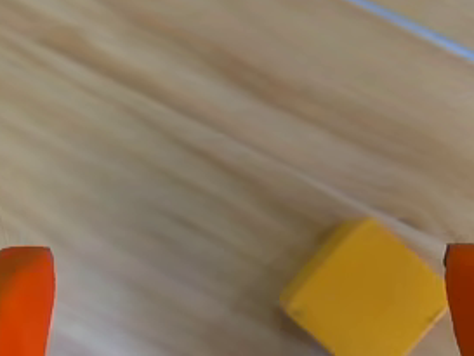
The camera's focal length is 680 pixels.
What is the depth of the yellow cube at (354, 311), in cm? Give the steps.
Real size ≈ 4.0 cm
Opposite edges: (323, 347), (408, 250)
Size in pixels = √((408 - 323)² + (347 - 250)²) = 129 px
Depth = focal length × real size / size in pixels = 680 × 4.0 / 129 = 21.1 cm
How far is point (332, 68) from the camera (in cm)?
25.1
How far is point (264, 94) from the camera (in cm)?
25.0
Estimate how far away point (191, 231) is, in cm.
24.9
